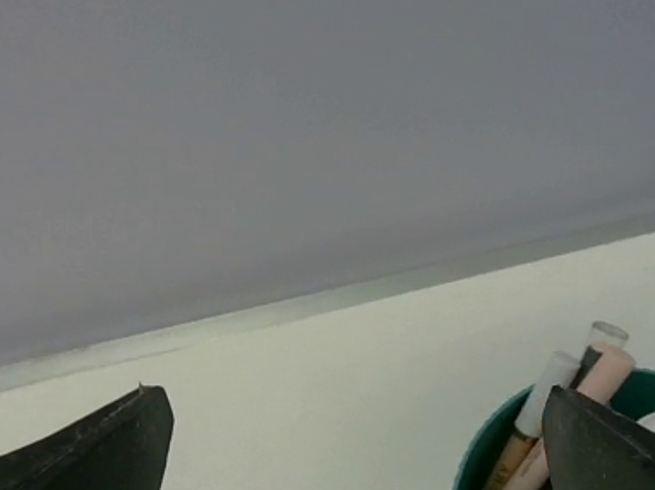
What's the distance from my viewpoint to the point at x=616, y=83? Tell me briefly.
Answer: The depth of the point at x=616, y=83 is 38.1 centimetres.
Say the depth of the point at x=150, y=101. Use a full sentence.
Answer: The distance from the camera to the point at x=150, y=101 is 34.0 centimetres.
Give the 3D distance separating the point at x=150, y=101 and the point at x=314, y=206. Use a full sentence.
Answer: The real-world distance between the point at x=150, y=101 and the point at x=314, y=206 is approximately 12.0 centimetres.
In this picture, how far from the camera is the point at x=124, y=415? Use a full sentence.
Answer: Relative to the camera, the point at x=124, y=415 sits at a depth of 12.3 centimetres.
What depth does the camera see the point at x=636, y=278 at? Use a full sentence.
Answer: The distance between the lens and the point at x=636, y=278 is 42.7 centimetres.
How far is the point at x=645, y=276 from me, looking through this camera? Tell me briefly.
Answer: The point at x=645, y=276 sits 42.7 centimetres from the camera.
Which of the two, the point at x=64, y=165 or the point at x=314, y=206, is further from the camera? Use a full sentence.
Answer: From the camera's viewpoint, the farther of the point at x=64, y=165 and the point at x=314, y=206 is the point at x=314, y=206.
